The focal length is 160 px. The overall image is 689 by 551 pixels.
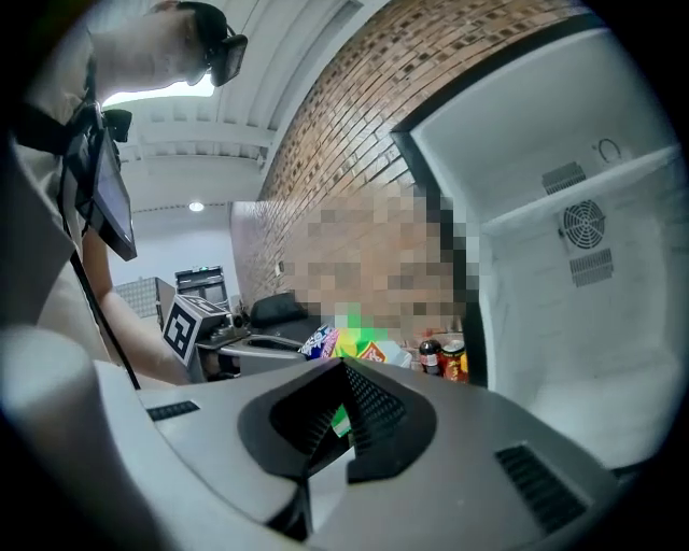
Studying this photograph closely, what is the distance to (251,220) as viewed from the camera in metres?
2.214

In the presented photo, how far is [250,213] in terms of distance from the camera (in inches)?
88.14

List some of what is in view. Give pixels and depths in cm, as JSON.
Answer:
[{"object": "bottle", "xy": [431, 355], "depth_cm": 35.5}]

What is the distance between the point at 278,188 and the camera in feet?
4.195

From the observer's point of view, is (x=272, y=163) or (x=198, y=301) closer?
(x=198, y=301)

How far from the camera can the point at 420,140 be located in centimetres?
13.0

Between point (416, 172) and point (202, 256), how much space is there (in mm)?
6533

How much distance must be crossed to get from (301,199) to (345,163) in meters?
0.428

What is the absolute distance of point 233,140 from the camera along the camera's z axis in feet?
3.716

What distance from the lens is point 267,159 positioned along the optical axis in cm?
142.3

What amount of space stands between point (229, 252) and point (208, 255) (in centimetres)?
76.4

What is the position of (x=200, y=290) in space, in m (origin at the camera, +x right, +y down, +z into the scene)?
(-4.730, 0.554, 4.428)

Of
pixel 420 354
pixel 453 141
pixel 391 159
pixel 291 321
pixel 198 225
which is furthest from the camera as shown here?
pixel 198 225

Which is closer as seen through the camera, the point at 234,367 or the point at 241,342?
the point at 234,367

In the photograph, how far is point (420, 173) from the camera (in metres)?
0.139

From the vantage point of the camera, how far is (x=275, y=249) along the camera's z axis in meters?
1.497

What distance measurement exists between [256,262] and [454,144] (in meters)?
2.514

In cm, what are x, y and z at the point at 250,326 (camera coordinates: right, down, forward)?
(-55.0, 32.0, 87.6)
